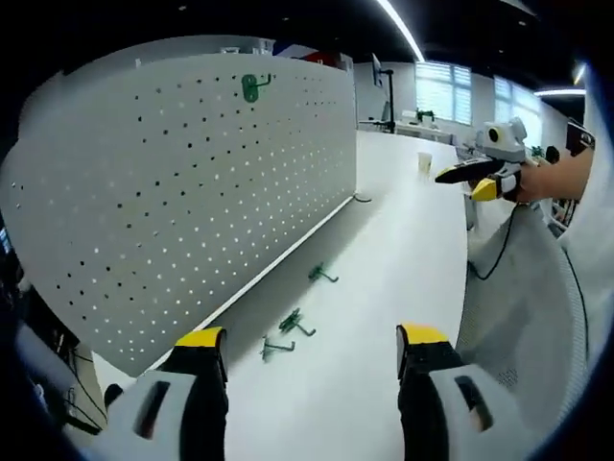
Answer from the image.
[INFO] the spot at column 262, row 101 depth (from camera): 24.6 centimeters.
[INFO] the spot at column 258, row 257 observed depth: 34.9 centimeters.
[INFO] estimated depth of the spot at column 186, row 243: 22.6 centimeters.
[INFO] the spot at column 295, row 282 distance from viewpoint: 35.2 centimeters.
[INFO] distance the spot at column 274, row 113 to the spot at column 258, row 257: 24.4 centimeters.
